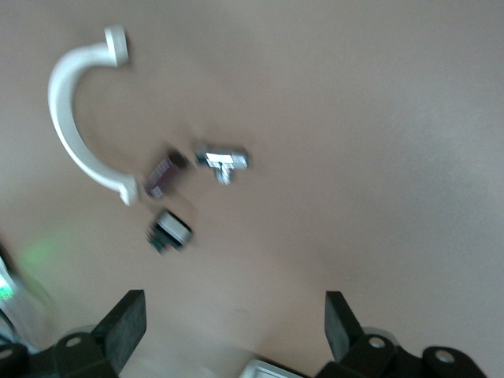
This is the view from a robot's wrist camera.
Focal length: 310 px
How far are you from the white curved clip at (63, 116)? Measure from the fingertips. In metres, please. Number only.
Answer: 0.332
Sideways and up-down adjustment to point the claw at the chrome fitting at (222, 160)? In metres, please. Number only. Use signs: + is right and down.
Answer: (-0.026, -0.082)
In this picture, how far from the camera is the chrome fitting at (222, 160)? In metres, please. Number only.
Answer: 0.343
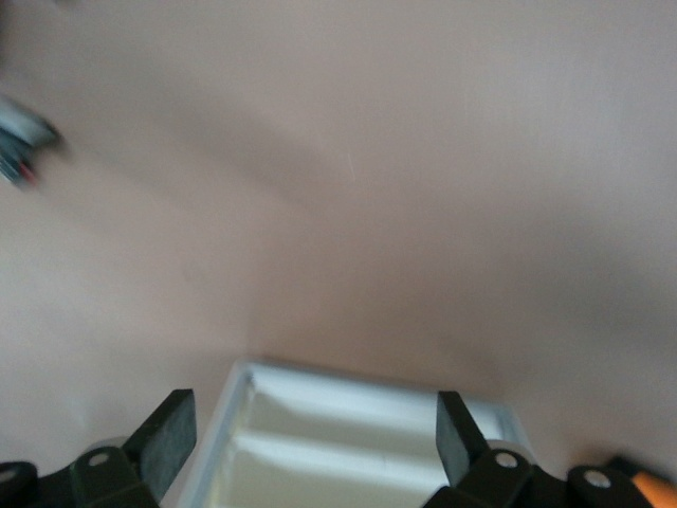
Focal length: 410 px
How far are you from the cream drawer fronts at (349, 450)? Measure from the fingertips. In metres, please. Number only.
Answer: 0.216
